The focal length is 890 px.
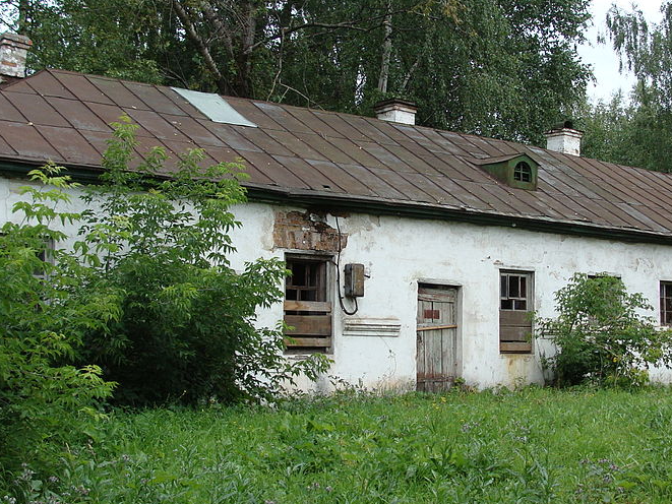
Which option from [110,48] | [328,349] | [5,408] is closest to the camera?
[5,408]

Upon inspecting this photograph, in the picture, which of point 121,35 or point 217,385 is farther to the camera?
point 121,35

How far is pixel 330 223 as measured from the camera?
1269 centimetres

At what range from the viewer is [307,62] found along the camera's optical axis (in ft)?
80.4

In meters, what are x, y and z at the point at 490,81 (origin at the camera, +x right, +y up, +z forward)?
(3.92, 4.32, 22.41)

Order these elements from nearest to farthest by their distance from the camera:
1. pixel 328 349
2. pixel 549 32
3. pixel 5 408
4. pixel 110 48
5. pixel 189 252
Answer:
pixel 5 408, pixel 189 252, pixel 328 349, pixel 110 48, pixel 549 32

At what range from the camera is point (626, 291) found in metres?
15.8

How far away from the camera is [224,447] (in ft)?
22.9

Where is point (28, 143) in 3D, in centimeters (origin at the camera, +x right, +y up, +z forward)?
(-376, 133, 1127)

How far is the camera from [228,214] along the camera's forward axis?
390 inches

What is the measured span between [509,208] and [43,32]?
14309 millimetres

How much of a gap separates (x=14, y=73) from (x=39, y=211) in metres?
8.90

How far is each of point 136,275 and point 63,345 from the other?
3.65 m

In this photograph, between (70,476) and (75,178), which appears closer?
(70,476)

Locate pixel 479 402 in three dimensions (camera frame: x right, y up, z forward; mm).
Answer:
(1810, -1907, 11143)

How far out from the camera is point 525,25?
2741 cm

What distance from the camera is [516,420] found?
841cm

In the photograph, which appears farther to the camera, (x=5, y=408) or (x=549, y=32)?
(x=549, y=32)

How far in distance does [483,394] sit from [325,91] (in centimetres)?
1459

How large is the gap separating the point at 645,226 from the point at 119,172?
10.1m

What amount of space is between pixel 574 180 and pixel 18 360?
14.2m

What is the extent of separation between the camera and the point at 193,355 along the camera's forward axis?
9.62m

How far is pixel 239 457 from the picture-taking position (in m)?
6.53
